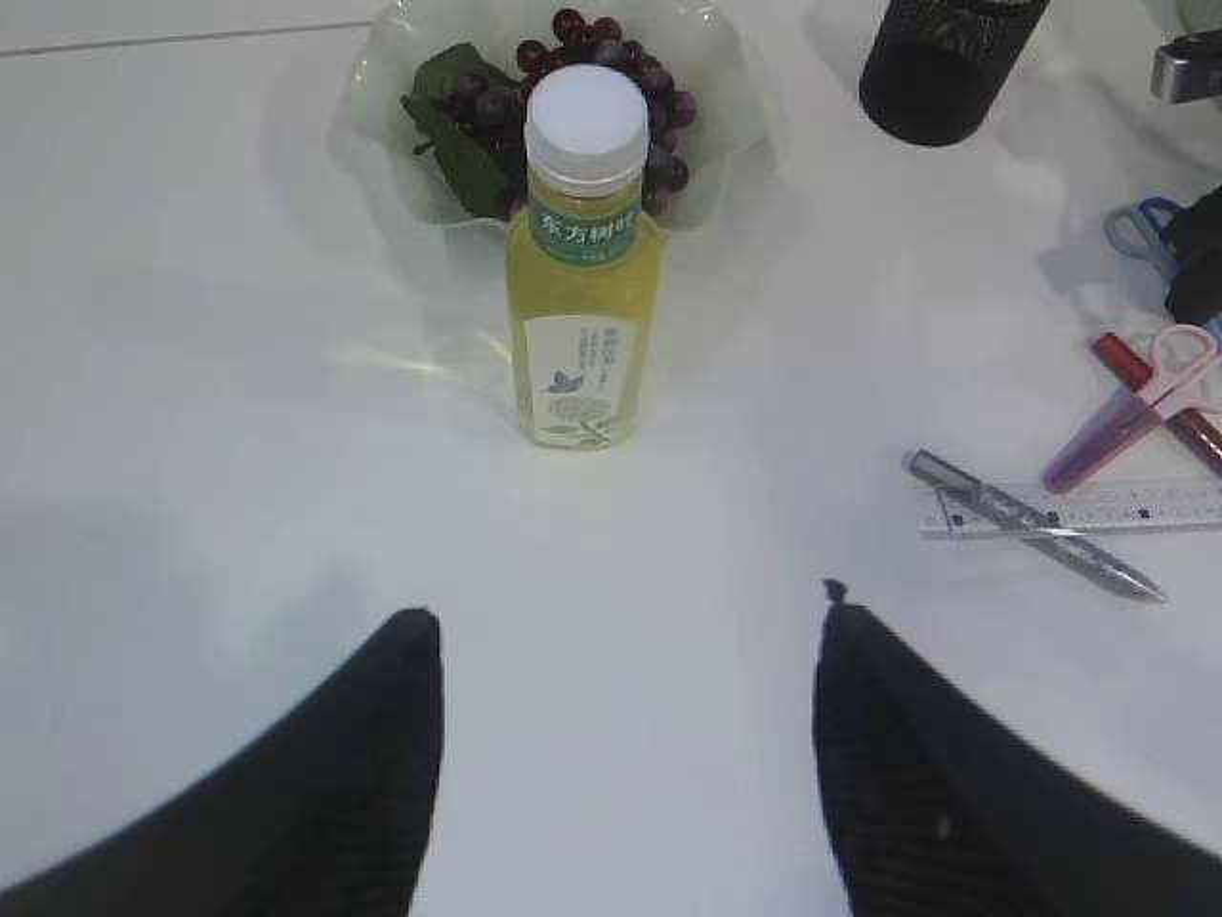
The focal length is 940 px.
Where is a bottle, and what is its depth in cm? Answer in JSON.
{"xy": [583, 243], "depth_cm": 33.2}
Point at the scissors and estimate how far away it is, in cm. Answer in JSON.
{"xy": [1177, 390], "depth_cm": 48.6}
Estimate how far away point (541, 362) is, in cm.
39.0
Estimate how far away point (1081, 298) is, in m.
0.531
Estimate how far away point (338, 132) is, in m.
0.554
